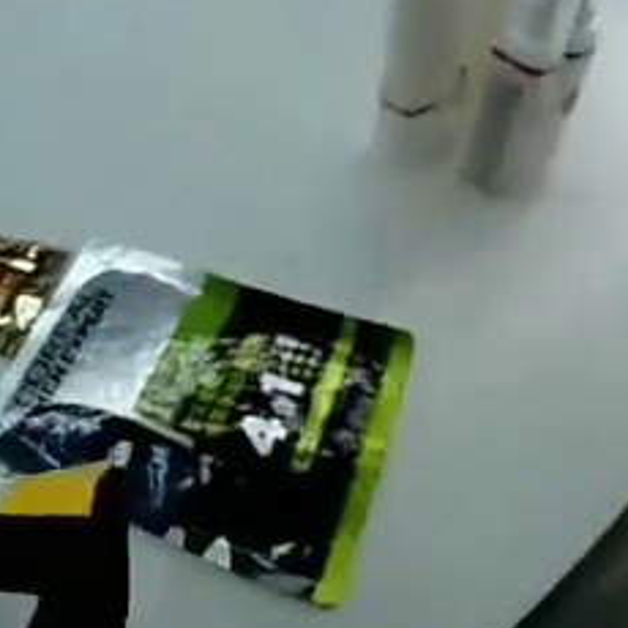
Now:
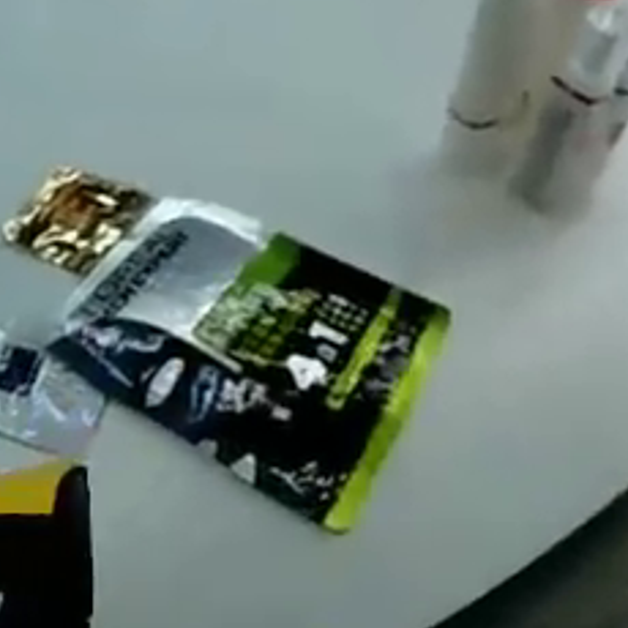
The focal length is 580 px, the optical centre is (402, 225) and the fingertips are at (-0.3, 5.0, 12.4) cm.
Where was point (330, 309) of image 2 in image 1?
[279, 355]
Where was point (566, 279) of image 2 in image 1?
[533, 272]
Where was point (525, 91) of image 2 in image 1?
[462, 66]
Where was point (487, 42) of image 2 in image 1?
[412, 15]
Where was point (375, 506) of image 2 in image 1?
[364, 570]
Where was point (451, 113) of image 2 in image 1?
[383, 102]
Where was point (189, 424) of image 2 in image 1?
[151, 513]
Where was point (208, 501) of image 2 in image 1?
[189, 591]
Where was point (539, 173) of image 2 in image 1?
[489, 157]
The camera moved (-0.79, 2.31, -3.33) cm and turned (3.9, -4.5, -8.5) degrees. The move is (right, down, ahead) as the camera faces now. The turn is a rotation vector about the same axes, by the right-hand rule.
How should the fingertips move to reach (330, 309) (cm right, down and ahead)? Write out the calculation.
In image 1: (279, 355)
Lens distortion: small
Without the rotation = (279, 355) rotated by (-3.9, 4.5, 8.5) degrees = (303, 378)
Parallax in y = 378 - 309 = 69 px
Pixels from centre = 378 - 225 = 153 px
Depth = (focal length * move down - pixels from centre * move ahead) / parallax = (580 * 2.31 - 153 * (-3.33)) / 69 = (1339.8 - (-509.49)) / 69 = 1849.29 / 69 = 26.8 cm
Right of the camera = (x - centre x) * depth / focal length = (330 - 402) * 26.8 / 580 = -3.3 cm
Down from the camera = (y - centre y) * depth / focal length = (309 - 225) * 26.8 / 580 = 3.9 cm
From the fingertips = (right, down, depth) - fingertips = (-3.3, 3.9, 26.8) - (-0.3, 5.0, 12.4) = (-3.0, -1.1, 14.4) cm
Between the fingers? no
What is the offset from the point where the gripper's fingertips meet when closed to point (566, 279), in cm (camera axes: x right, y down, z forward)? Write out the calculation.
In image 1: (533, 272)
Lens distortion: small
Without the rotation = (533, 272) rotated by (-3.9, 4.5, 8.5) degrees = (571, 336)
Parallax in y = 336 - 279 = 57 px
Pixels from centre = 336 - 225 = 111 px
Depth = (focal length * move down - pixels from centre * move ahead) / parallax = (580 * 2.31 - 111 * (-3.33)) / 57 = (1339.8 - (-369.63)) / 57 = 1709.43 / 57 = 30.0 cm
Right of the camera: about 8.7 cm
Down from the camera: about 2.9 cm
From the fingertips = (right, down, depth) - fingertips = (8.7, 2.9, 30.0) - (-0.3, 5.0, 12.4) = (9.0, -2.1, 17.6) cm
Between the fingers? no
